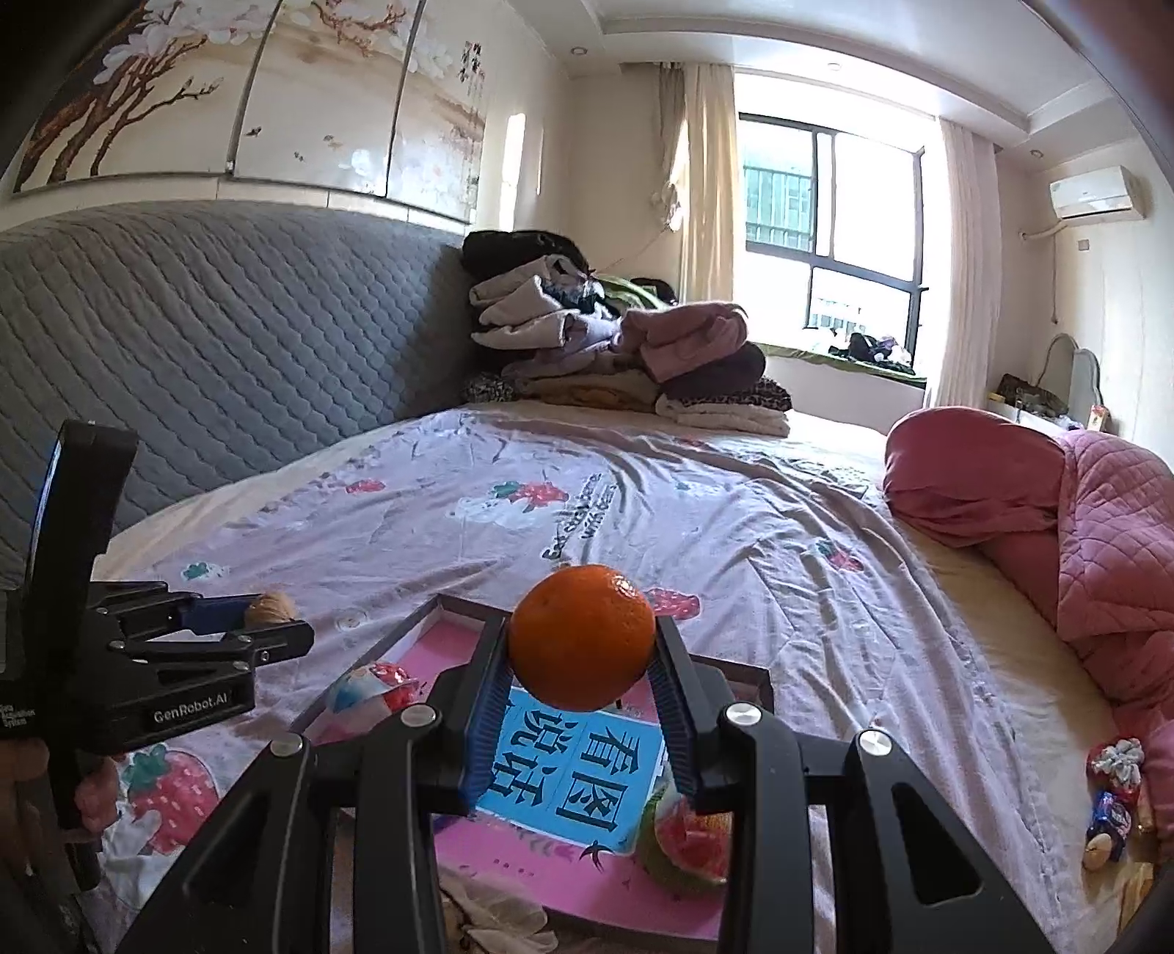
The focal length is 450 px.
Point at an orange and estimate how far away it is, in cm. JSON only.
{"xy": [585, 627], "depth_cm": 9.8}
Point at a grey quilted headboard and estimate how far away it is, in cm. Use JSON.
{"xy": [250, 336], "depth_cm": 64.4}
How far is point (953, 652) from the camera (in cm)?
32.4
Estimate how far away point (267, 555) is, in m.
0.453
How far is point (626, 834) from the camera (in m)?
0.220
